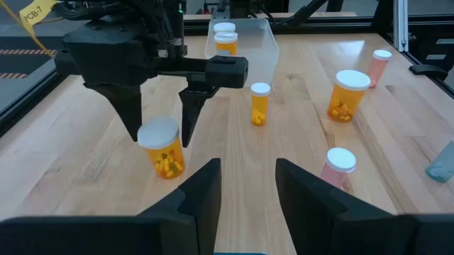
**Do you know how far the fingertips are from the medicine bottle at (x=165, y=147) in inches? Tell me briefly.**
Right now, the medicine bottle at (x=165, y=147) is 6.0 inches from the gripper tips.

